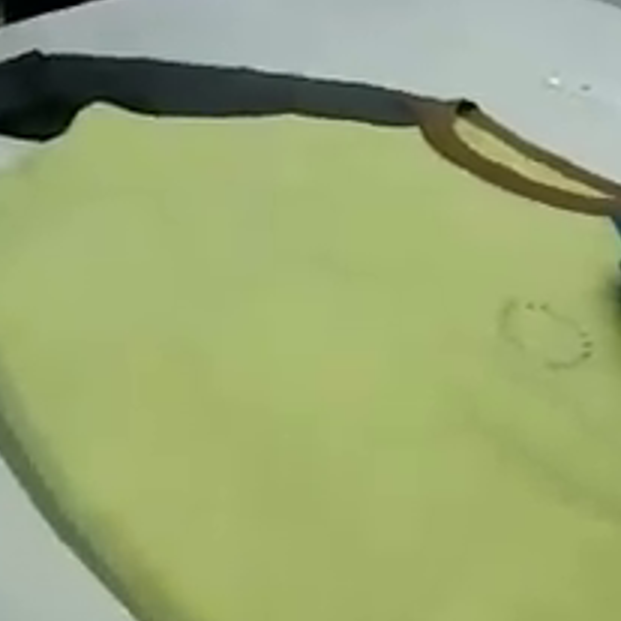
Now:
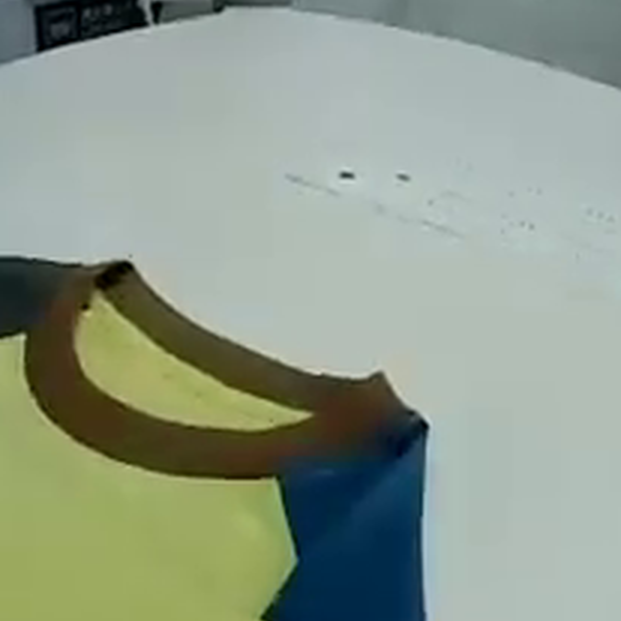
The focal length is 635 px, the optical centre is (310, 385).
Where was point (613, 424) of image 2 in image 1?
out of view
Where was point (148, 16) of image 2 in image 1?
out of view
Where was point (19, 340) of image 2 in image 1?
[412, 129]
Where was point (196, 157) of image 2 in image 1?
[474, 58]
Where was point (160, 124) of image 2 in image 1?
[430, 32]
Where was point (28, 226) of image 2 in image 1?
[370, 76]
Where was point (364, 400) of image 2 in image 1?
out of view
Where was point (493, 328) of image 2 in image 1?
out of view
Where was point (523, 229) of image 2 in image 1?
out of view
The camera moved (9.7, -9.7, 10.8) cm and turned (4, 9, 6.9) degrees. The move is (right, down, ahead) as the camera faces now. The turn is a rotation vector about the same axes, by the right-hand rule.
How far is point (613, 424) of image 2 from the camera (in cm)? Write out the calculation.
Same point in image 1: out of view, so can't triangulate
Depth ~ 21.2 cm
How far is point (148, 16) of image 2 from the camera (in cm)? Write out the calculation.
Same point in image 1: out of view, so can't triangulate
Depth ~ 193.0 cm
